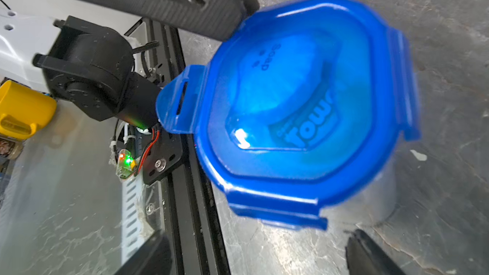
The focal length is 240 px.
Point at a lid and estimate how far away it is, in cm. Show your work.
Location: (297, 109)
Endpoints: (214, 182), (395, 29)
Size in pixels = sqrt((395 - 214)**2 + (182 - 29)**2) = 237 px
True size ~ 8.4 cm
Depth = focal length * true size / size in pixels = 240 * 8.4 / 237 = 8.5 cm
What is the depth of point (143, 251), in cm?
7.8
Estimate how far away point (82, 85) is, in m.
0.26
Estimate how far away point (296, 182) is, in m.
0.08
